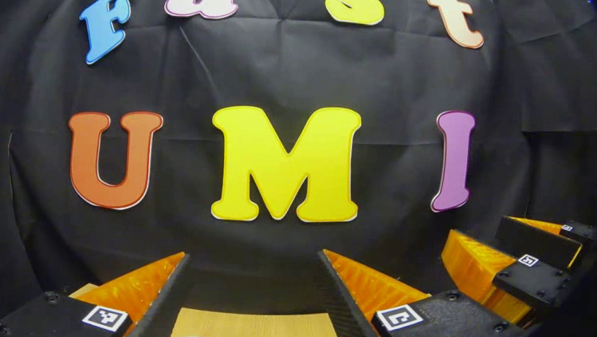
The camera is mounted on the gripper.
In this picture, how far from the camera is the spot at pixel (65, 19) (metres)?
around 0.431 m

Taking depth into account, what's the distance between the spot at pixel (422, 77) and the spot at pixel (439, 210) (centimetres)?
around 40.0 cm

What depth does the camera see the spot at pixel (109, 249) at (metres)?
around 0.508 m

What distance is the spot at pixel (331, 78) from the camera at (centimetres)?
around 54.6 cm

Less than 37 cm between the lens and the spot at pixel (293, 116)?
no

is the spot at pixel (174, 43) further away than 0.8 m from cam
no

